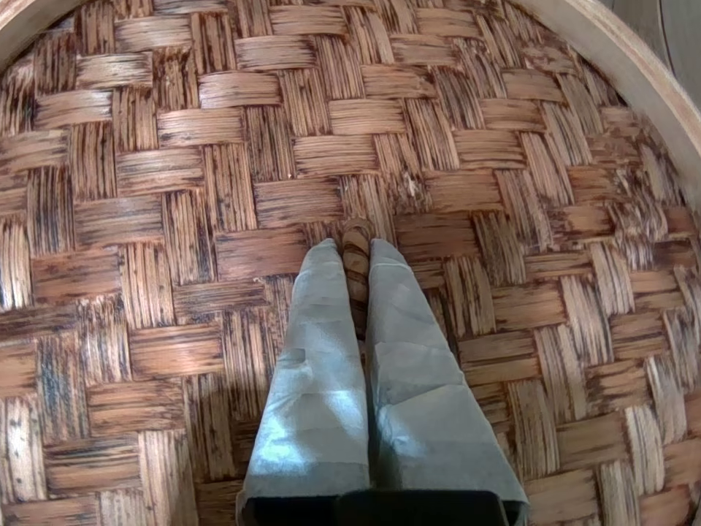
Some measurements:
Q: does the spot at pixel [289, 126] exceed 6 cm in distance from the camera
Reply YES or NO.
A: YES
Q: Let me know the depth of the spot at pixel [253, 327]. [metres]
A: 0.131 m
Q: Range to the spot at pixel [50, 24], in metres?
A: 0.145 m
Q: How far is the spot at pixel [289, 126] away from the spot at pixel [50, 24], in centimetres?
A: 8.7 cm
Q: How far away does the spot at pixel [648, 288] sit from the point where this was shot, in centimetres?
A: 15.9 cm
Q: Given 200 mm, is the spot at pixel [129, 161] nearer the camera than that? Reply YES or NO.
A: YES
